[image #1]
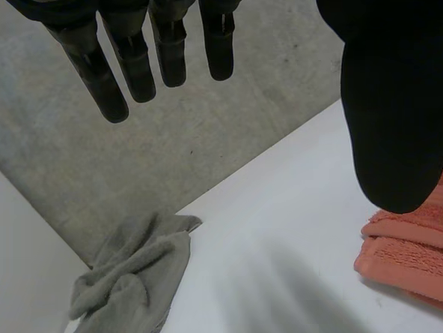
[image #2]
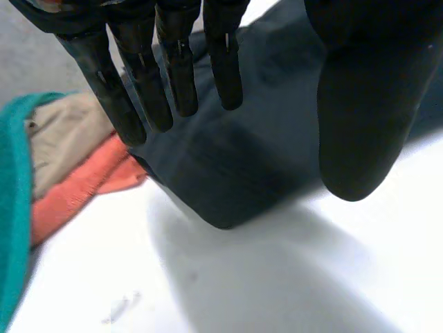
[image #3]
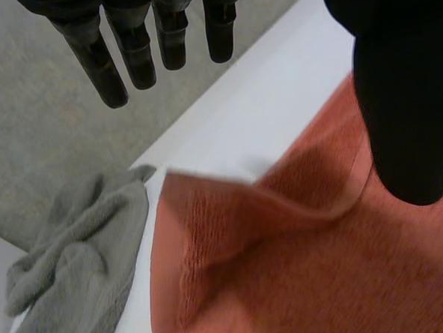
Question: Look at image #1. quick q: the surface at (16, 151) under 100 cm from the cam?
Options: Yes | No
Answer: Yes

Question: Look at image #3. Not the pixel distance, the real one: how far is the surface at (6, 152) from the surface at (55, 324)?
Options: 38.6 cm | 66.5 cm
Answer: 38.6 cm

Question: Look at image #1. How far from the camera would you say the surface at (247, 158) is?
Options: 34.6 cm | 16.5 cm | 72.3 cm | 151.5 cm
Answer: 72.3 cm

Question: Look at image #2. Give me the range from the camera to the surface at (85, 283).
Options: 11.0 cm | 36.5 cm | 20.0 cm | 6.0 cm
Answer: 20.0 cm

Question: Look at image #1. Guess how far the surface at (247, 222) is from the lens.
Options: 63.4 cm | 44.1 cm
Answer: 44.1 cm

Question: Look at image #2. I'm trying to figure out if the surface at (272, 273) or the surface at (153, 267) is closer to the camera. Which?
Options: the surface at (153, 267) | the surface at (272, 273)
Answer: the surface at (272, 273)

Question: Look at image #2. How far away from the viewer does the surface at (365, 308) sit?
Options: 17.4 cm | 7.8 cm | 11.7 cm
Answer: 11.7 cm

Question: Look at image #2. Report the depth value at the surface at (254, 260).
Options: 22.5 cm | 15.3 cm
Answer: 15.3 cm

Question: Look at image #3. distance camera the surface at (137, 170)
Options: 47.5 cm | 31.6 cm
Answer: 47.5 cm

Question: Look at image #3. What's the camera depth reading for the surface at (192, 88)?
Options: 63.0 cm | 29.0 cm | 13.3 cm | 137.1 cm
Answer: 63.0 cm

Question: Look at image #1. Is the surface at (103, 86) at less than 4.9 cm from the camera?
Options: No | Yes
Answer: No

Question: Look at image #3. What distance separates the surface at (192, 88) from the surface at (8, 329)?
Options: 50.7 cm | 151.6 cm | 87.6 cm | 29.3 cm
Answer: 50.7 cm

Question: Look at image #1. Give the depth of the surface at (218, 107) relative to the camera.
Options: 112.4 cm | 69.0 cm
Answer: 69.0 cm

